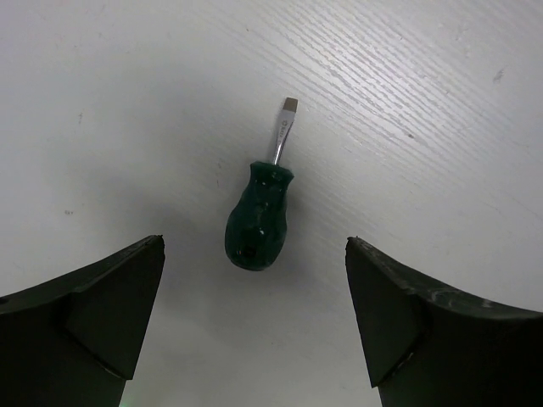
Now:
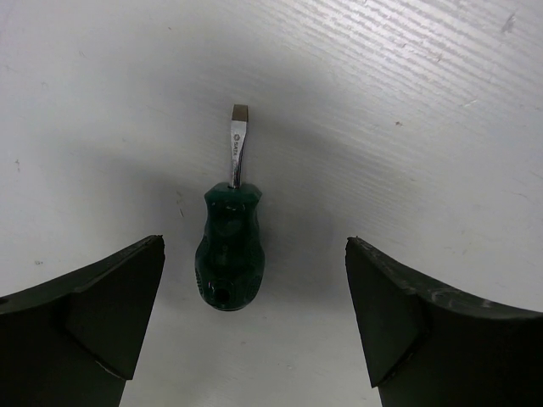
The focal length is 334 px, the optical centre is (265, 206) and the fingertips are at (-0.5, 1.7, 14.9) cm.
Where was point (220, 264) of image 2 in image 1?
[252, 224]
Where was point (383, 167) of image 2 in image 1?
[393, 169]
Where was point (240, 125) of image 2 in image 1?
[289, 114]
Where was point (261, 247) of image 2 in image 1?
[286, 221]
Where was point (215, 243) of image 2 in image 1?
[252, 206]
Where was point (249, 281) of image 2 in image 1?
[273, 245]
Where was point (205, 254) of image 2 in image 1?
[240, 215]
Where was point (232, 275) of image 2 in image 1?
[261, 235]
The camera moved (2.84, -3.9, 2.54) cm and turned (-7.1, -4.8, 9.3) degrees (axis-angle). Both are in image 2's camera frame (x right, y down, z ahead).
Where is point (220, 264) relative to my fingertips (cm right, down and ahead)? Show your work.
Same point in image 1: (252, 224)
Lens distortion: small
Without the rotation = (252, 224) rotated by (7.1, 4.8, -9.3) degrees = (280, 182)
Parallax in y = 182 - 264 = -82 px
Pixels from centre = 182 - 206 = -24 px
Depth = (focal length × move down - pixels from centre × move ahead) / parallax = (334 × (-3.9) - (-24) × 2.54) / (-82) = (-1302.6 - (-60.96)) / (-82) = -1241.64 / (-82) = 15.1 cm
Right of the camera = (x - centre x) × depth / focal length = (220 - 265) × 15.1 / 334 = -2.0 cm
Down from the camera = (y - centre y) × depth / focal length = (264 - 206) × 15.1 / 334 = 2.6 cm
Offset = (right, down, depth) - fingertips = (-2.0, 2.6, 15.1) - (-0.5, 1.7, 14.9) = (-1.5, 0.9, 0.2) cm
Between the fingers? yes
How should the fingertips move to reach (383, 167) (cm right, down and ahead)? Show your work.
Same point in image 1: (393, 169)
Lens distortion: small
Without the rotation = (393, 169) rotated by (7.1, 4.8, -9.3) degrees = (418, 100)
Parallax in y = 100 - 167 = -67 px
Pixels from centre = 100 - 206 = -106 px
Depth = (focal length × move down - pixels from centre × move ahead) / parallax = (334 × (-3.9) - (-106) × 2.54) / (-67) = (-1302.6 - (-269.24)) / (-67) = -1033.36 / (-67) = 15.4 cm
Right of the camera = (x - centre x) × depth / focal length = (383 - 265) × 15.4 / 334 = 5.4 cm
Down from the camera = (y - centre y) × depth / focal length = (167 - 206) × 15.4 / 334 = -1.8 cm
Offset = (right, down, depth) - fingertips = (5.4, -1.8, 15.4) - (-0.5, 1.7, 14.9) = (5.9, -3.5, 0.5) cm
Between the fingers? no
